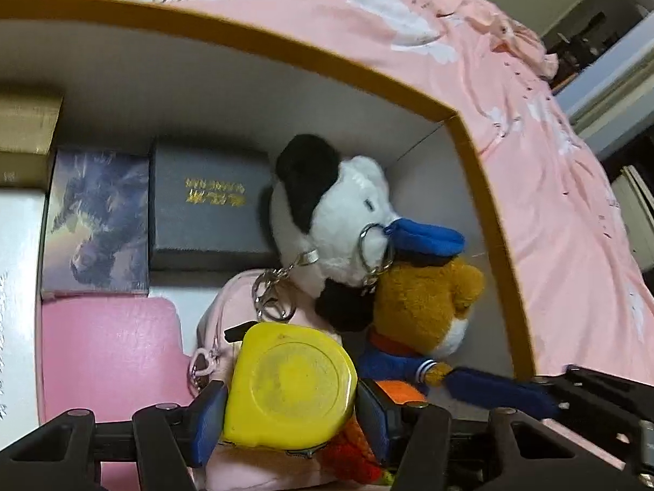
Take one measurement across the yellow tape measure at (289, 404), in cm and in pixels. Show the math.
Physical span ≈ 4.8 cm
Edges: (282, 450), (302, 326)
Span in the image = sqrt((302 - 282)^2 + (450 - 326)^2) = 126 px
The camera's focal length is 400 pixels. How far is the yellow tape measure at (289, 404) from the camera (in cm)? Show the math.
Depth = focal length * physical span / span in the image = 400 * 4.8 / 126 = 15.2 cm
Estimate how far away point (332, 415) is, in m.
0.14
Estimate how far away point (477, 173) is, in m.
0.23
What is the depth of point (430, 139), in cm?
25.7
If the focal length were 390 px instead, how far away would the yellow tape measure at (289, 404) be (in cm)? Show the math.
Depth = focal length * physical span / span in the image = 390 * 4.8 / 126 = 14.9 cm
